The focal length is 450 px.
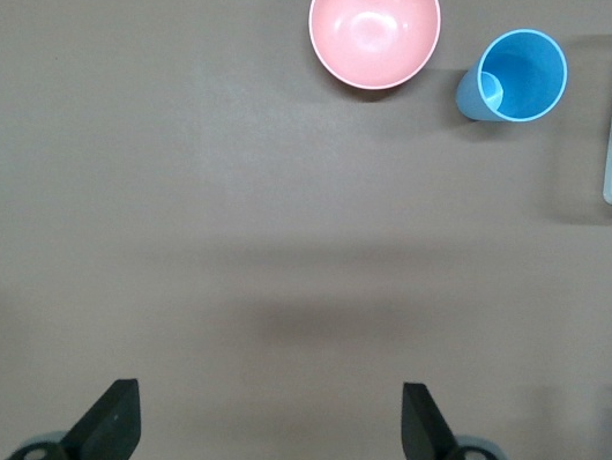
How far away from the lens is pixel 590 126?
1.707ft

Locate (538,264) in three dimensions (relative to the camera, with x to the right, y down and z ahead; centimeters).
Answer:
(28.3, 4.1, 54.1)

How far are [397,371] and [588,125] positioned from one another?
371mm

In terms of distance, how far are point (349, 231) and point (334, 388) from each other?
200 mm

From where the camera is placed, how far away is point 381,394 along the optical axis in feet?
1.85

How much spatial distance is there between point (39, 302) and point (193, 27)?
382mm

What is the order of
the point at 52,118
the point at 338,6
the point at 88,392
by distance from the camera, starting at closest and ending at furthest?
the point at 338,6 < the point at 52,118 < the point at 88,392

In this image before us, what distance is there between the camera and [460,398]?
1.848ft

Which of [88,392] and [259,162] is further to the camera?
[88,392]

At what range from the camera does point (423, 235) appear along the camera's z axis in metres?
0.54

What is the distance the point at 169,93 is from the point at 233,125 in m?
0.08

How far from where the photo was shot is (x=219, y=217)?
53.5cm

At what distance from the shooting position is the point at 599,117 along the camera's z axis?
1.702 ft

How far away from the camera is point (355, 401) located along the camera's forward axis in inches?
22.22

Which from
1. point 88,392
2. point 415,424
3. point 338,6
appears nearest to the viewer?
point 415,424

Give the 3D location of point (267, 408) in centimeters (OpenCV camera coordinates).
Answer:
(-4.9, 22.7, 56.6)

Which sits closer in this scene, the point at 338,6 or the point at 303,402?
the point at 338,6

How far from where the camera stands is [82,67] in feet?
1.68

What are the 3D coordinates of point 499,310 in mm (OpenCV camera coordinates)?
(238, 99, 549)

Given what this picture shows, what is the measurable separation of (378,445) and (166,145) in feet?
1.50

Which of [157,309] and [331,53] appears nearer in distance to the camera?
[331,53]

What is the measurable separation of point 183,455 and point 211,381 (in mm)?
110

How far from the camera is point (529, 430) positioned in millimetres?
568
